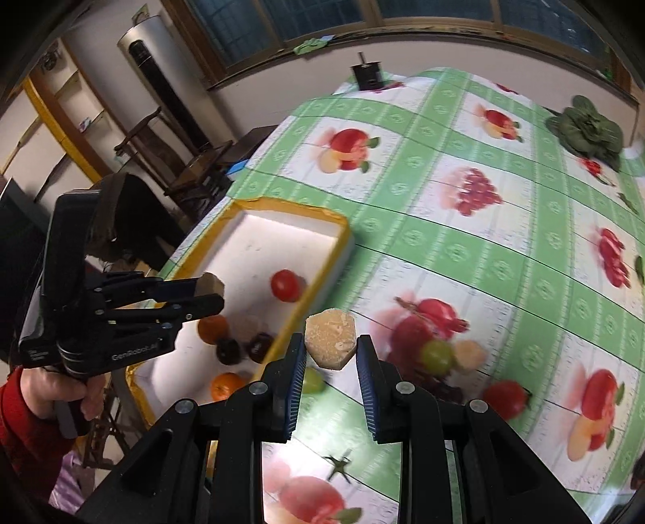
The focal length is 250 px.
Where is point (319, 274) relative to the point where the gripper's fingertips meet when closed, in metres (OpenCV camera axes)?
(-0.009, -0.039, 0.077)

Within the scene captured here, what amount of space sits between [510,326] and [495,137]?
30.8 cm

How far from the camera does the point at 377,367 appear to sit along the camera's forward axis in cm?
9.1

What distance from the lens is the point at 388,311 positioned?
0.216 meters

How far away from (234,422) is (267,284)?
0.214 m

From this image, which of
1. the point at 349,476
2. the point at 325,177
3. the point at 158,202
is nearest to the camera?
the point at 349,476

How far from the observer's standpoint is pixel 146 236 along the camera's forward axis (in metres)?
1.119

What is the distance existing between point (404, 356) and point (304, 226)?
180 millimetres

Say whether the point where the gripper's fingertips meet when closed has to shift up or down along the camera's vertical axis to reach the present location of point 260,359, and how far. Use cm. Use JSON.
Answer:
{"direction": "down", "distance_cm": 3.7}

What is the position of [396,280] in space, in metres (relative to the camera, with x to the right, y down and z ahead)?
(0.063, 0.003, 0.227)

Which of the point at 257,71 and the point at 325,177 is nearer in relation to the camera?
the point at 325,177

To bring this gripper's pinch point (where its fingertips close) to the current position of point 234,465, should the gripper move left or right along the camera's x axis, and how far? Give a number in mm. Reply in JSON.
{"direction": "left", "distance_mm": 25}

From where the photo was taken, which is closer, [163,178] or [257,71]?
[257,71]

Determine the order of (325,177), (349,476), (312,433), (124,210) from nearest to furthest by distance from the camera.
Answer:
(349,476) < (312,433) < (325,177) < (124,210)

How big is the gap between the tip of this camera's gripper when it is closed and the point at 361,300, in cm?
10.6

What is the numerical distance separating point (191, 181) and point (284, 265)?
53.50 inches

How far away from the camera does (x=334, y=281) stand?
24.3 cm

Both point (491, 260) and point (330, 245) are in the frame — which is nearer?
point (491, 260)

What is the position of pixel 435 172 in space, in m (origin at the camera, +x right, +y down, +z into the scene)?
(0.139, -0.137, 0.283)

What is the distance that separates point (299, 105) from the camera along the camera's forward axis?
131.1cm

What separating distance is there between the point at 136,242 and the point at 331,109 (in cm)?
128.8

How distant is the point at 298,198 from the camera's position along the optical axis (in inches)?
12.63

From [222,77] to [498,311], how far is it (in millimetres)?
2115

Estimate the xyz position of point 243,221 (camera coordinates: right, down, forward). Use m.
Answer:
(-0.122, -0.079, 0.333)

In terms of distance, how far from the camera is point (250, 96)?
1.347 meters

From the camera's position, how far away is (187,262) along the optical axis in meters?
0.284

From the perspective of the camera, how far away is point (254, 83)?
1.241 m
